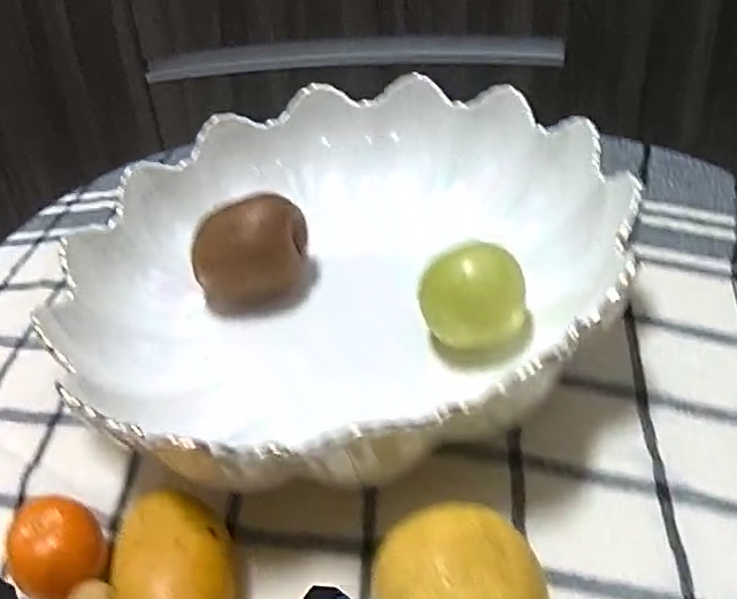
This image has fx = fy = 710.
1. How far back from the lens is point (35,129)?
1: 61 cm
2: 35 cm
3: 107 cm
3: 107 cm
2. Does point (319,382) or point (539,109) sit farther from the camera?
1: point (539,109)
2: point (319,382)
1: point (539,109)
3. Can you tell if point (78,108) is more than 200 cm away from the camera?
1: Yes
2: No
2: No
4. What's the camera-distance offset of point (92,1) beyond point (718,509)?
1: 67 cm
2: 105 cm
1: 67 cm
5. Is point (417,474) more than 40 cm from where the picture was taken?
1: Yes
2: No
2: No
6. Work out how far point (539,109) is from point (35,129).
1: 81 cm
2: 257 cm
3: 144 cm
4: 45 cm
1: 81 cm
